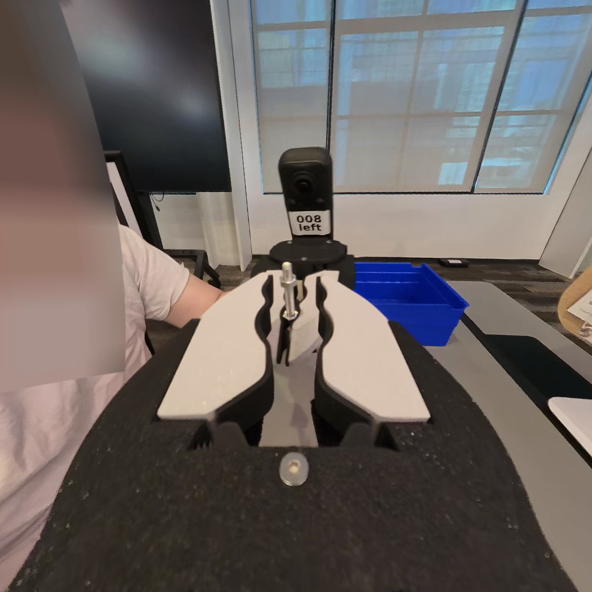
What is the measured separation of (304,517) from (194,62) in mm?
1808

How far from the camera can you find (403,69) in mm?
2243

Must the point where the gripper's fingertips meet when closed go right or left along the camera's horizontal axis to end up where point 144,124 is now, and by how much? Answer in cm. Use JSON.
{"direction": "left", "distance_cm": 84.9}

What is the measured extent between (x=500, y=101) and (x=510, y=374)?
3076 mm

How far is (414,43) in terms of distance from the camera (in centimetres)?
216.0

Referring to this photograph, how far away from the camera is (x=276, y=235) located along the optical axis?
2928mm

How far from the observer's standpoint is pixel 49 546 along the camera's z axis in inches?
1.66

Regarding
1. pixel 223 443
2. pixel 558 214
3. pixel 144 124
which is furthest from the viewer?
pixel 558 214

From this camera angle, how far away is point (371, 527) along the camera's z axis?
0.042 m

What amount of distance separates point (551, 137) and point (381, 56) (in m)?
1.797

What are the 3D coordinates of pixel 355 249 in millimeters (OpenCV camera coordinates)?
(697, -548, 2931)

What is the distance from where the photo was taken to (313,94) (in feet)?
7.783

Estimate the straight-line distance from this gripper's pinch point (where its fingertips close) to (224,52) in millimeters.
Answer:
2821

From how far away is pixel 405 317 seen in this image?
0.463 m

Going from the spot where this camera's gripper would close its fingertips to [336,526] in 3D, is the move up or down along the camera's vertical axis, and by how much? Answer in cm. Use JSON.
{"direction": "down", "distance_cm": 4.8}

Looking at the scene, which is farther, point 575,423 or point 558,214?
point 558,214

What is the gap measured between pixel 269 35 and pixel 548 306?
3.322 meters

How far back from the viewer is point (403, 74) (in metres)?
2.259

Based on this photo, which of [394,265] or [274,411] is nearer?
[274,411]

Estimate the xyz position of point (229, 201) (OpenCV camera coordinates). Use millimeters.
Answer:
(-699, -994, 2612)

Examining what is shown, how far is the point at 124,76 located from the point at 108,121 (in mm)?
244

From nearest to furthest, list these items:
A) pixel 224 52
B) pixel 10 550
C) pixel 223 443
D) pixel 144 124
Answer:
pixel 223 443 < pixel 10 550 < pixel 144 124 < pixel 224 52

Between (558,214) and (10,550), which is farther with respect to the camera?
(558,214)

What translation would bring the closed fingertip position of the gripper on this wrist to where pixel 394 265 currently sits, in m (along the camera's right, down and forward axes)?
(0.249, -0.066, 0.482)

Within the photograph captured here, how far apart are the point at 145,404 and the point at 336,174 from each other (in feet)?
9.705

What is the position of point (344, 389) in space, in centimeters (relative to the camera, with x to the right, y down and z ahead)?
(1.3, 2.6, 6.8)

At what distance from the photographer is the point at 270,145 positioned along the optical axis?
8.483ft
